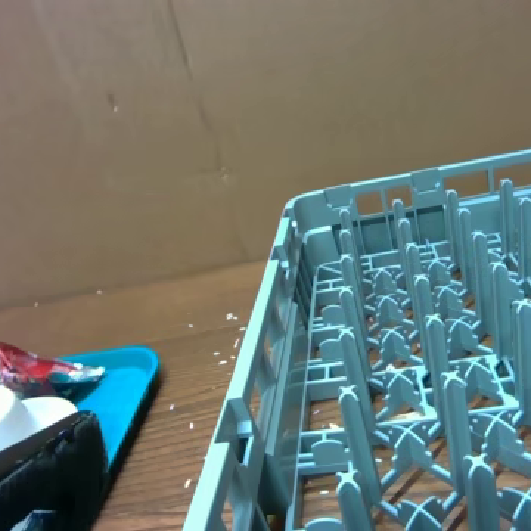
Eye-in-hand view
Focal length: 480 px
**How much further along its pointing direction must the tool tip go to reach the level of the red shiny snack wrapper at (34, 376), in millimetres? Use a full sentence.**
Ignoring sideways offset, the red shiny snack wrapper at (34, 376) is ahead of the fingertips along the gripper's pointing direction by 268 millimeters.

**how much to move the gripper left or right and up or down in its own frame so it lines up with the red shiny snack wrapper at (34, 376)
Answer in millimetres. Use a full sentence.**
To line the gripper up with the red shiny snack wrapper at (34, 376) in its own frame, it should move 264 millimeters to the left and 195 millimeters down.

